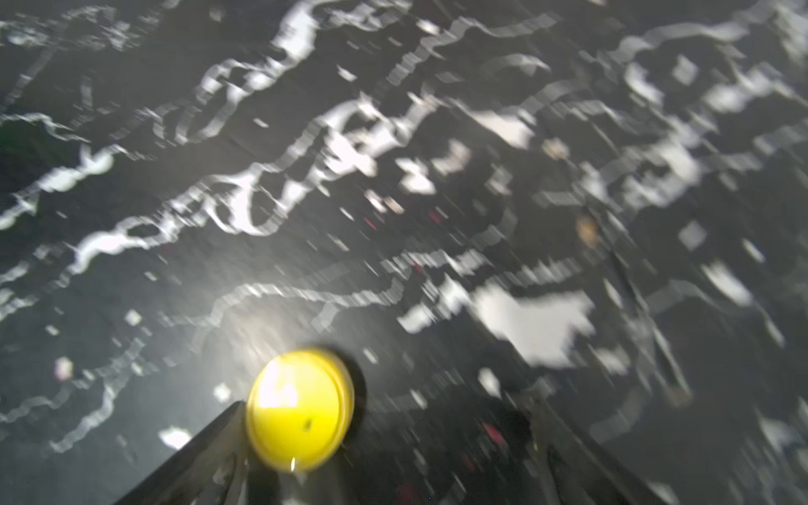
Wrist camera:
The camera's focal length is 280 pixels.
Measured at the fingertips, my distance to the yellow lid is 3.6 centimetres.
